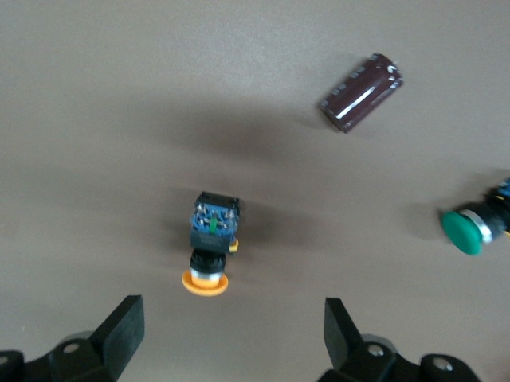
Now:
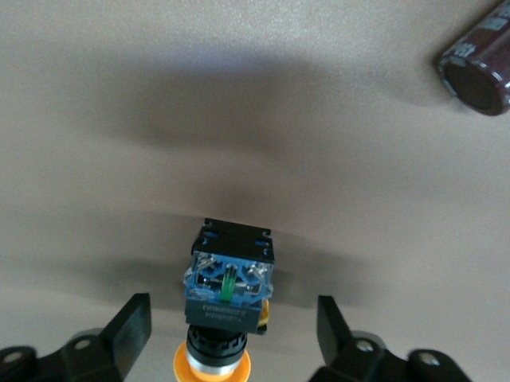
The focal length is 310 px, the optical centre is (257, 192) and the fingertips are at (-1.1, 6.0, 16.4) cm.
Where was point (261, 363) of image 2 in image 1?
[237, 289]
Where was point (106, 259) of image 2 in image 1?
[145, 217]
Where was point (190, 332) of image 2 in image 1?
[192, 255]
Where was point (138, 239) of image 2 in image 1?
[164, 203]
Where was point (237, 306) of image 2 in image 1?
[218, 235]
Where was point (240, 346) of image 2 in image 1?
[220, 263]
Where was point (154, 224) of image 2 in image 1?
[173, 194]
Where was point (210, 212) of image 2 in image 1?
[205, 187]
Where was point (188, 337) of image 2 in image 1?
[191, 259]
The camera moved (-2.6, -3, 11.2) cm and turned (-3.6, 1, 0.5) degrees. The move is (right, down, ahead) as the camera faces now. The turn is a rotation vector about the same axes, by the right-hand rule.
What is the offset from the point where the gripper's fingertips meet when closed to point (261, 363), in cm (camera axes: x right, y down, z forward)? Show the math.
Match in image 1: (237, 289)
Lens distortion: small
Corrected for the turn = (237, 289) rotated by (3.6, -1, -0.5) degrees = (233, 268)
Parallax in y = 268 - 363 = -95 px
Pixels from centre = 268 - 192 = 76 px
Depth = (focal length × move down - pixels from centre × move ahead) / parallax = (310 × (-3) - 76 × 11.2) / (-95) = (-930 - 851.2) / (-95) = -1781.2 / (-95) = 18.7 cm
Right of the camera ≈ 0.3 cm
Down from the camera ≈ 10.5 cm
Offset = (right, down, depth) - fingertips = (0.3, 10.5, 18.7) - (-1.1, 6.0, 16.4) = (1.4, 4.5, 2.3) cm
Would the fingertips close on that exact spot? no
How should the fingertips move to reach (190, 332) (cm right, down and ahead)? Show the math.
Match in image 1: (192, 255)
Lens distortion: small
Corrected for the turn = (192, 255) rotated by (3.6, -1, -0.5) degrees = (188, 236)
Parallax in y = 236 - 332 = -96 px
Pixels from centre = 236 - 192 = 44 px
Depth = (focal length × move down - pixels from centre × move ahead) / parallax = (310 × (-3) - 44 × 11.2) / (-96) = (-930 - 492.8) / (-96) = -1422.8 / (-96) = 14.8 cm
Right of the camera = (x - centre x) × depth / focal length = (190 - 257) × 14.8 / 310 = -3.2 cm
Down from the camera = (y - centre y) × depth / focal length = (332 - 192) × 14.8 / 310 = 6.7 cm
Offset = (right, down, depth) - fingertips = (-3.2, 6.7, 14.8) - (-1.1, 6.0, 16.4) = (-2.1, 0.7, -1.6) cm
Would the fingertips close on that exact spot? maybe
